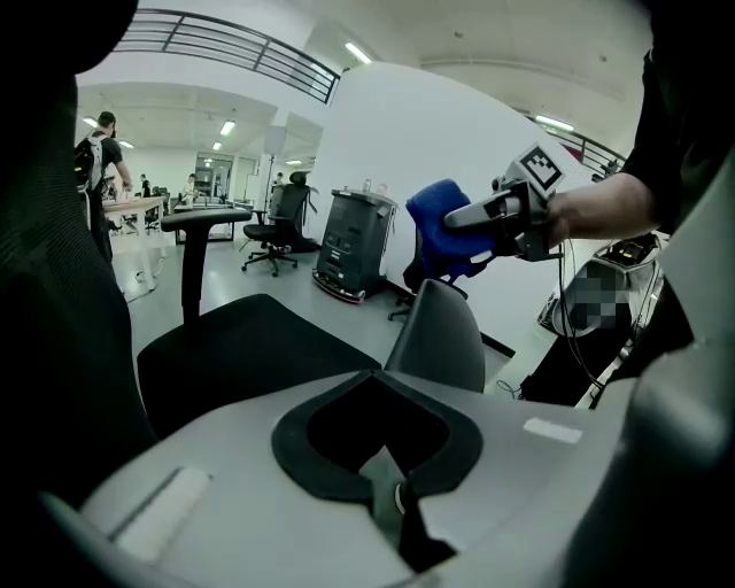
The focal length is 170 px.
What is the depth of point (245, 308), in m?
0.479
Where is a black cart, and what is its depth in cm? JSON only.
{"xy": [350, 240], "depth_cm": 154.2}
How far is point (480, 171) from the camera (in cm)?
139.7
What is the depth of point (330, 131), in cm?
248.0
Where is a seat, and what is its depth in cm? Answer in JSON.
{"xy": [241, 346], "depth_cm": 36.3}
